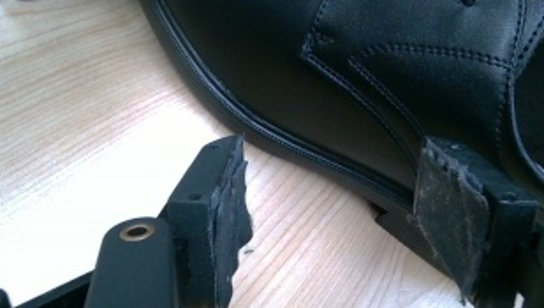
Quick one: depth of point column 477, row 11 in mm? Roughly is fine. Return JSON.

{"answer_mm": 122}

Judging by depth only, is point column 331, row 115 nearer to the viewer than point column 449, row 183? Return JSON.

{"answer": false}

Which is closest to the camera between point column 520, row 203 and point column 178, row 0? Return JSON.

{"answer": "point column 520, row 203"}

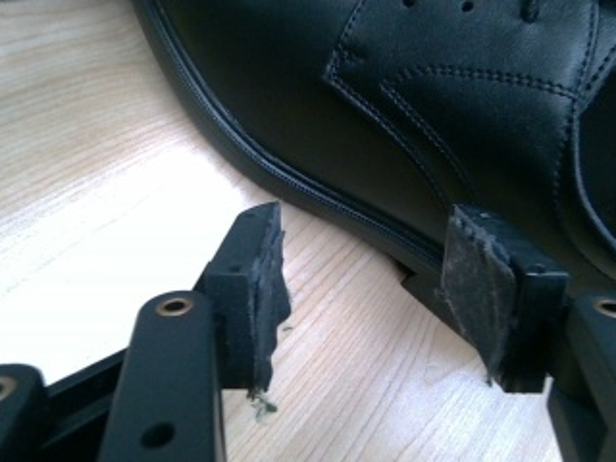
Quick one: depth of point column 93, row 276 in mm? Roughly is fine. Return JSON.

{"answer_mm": 141}

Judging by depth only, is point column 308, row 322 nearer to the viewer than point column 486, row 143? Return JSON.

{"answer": false}

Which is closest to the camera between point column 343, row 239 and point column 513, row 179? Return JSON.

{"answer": "point column 513, row 179"}

